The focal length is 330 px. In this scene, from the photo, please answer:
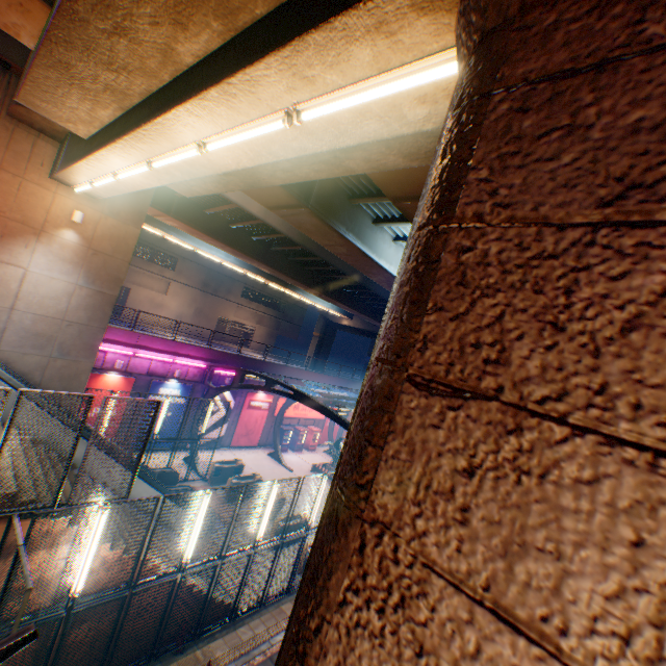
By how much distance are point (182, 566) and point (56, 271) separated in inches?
448

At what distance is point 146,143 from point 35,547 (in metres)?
8.30

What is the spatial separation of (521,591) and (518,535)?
0.09m

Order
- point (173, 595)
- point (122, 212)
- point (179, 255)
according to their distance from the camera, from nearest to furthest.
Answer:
point (173, 595) → point (122, 212) → point (179, 255)

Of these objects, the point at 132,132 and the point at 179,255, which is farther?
the point at 179,255

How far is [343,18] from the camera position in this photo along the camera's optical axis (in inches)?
114

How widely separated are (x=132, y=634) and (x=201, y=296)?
38499 millimetres

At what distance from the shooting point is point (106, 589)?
8.04 metres

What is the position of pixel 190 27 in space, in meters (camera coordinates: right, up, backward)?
(-1.83, 3.94, -4.30)

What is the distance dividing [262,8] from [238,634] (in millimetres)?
15229

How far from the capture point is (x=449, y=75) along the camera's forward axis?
3096 mm

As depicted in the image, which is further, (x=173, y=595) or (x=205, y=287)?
(x=205, y=287)

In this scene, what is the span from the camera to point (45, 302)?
12.6 m

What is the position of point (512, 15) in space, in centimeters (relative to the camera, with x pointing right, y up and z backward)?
(50, 88, -92)

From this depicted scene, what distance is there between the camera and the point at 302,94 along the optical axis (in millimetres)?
3959

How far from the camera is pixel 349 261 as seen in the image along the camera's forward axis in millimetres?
15945

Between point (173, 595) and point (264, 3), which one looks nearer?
point (264, 3)

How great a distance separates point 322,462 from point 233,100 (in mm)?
26417

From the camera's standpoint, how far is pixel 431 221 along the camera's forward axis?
0.94m

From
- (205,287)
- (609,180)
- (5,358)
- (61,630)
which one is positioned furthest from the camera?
(205,287)

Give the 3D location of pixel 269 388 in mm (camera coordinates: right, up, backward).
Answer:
(-3480, -3028, -18109)

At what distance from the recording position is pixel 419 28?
279cm

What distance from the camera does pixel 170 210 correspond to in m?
18.4
